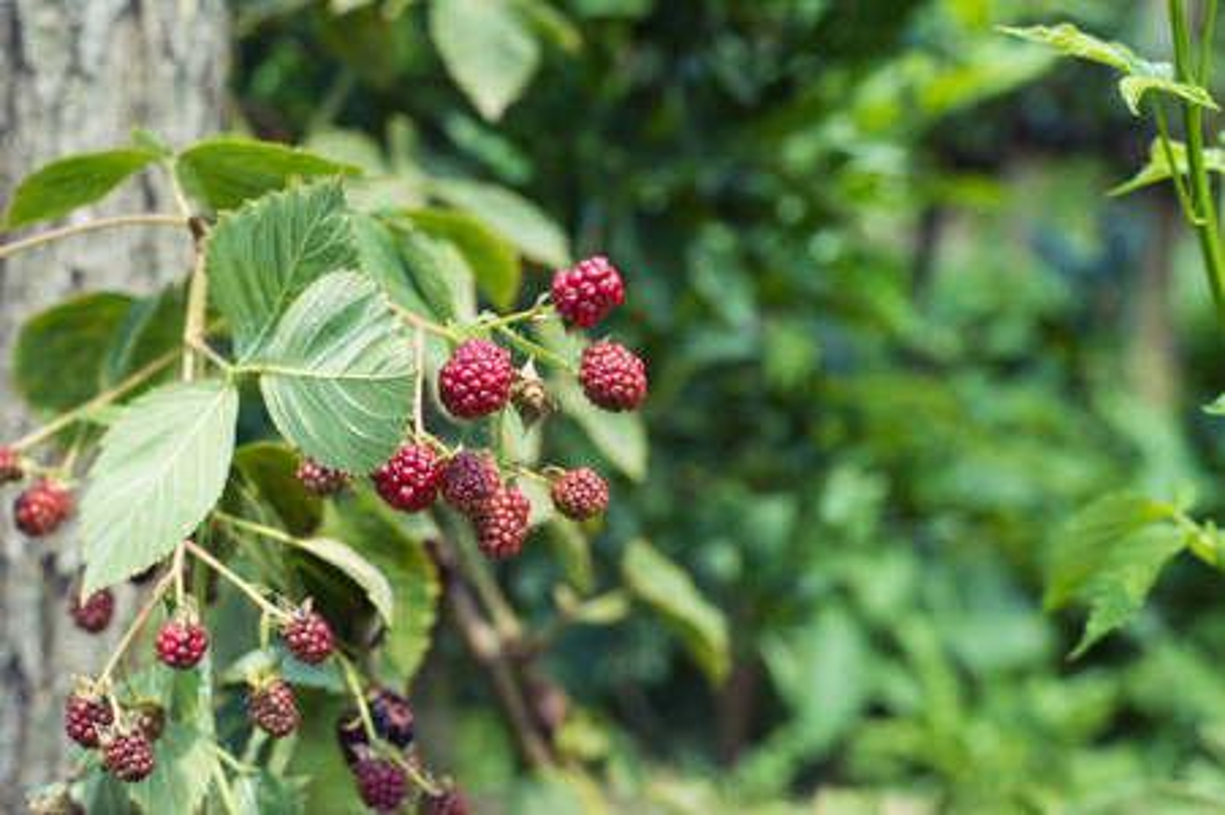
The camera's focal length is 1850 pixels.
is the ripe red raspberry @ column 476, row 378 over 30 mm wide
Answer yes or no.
no

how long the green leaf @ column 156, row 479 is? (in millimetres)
66

